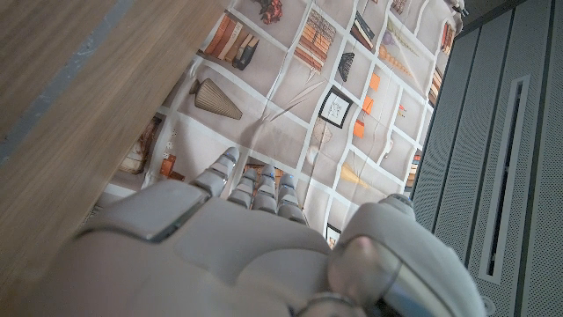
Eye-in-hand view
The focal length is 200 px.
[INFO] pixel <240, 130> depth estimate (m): 0.541
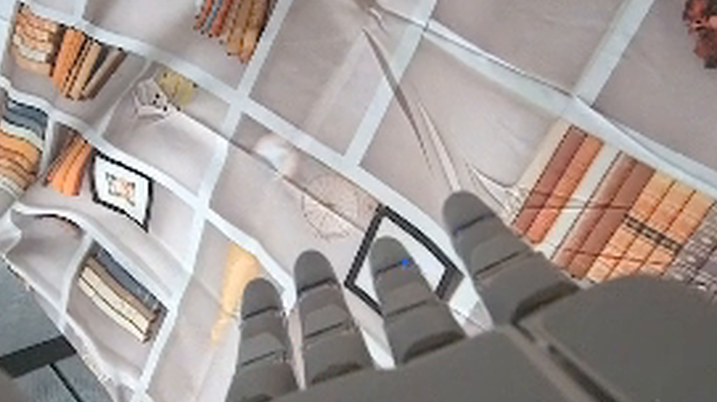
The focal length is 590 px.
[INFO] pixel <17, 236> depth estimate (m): 0.928
